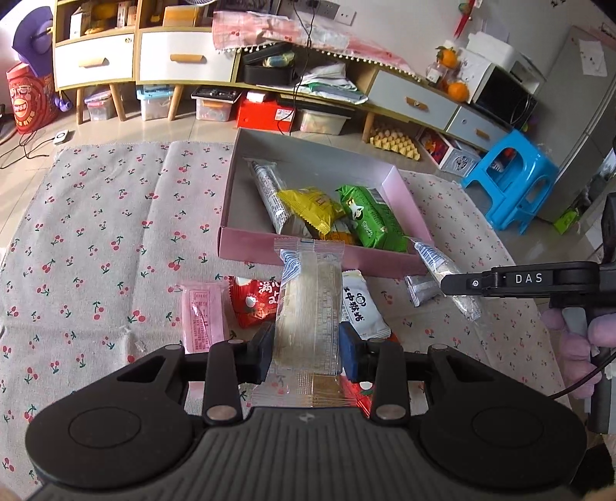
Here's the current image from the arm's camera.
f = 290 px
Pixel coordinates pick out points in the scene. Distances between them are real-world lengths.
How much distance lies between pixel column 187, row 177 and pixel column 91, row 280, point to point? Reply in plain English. The distance is about 7.1 in.
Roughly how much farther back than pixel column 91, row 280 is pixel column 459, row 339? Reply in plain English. Around 3.4 in, I think.
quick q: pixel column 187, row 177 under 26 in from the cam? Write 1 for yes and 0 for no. 1
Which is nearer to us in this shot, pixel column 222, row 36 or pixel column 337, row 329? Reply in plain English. Pixel column 337, row 329 is closer to the camera.
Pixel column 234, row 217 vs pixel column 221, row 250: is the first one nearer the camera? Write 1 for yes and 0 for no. 0
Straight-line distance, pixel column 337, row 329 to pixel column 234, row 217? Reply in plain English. Somewhere around 8.3 in.
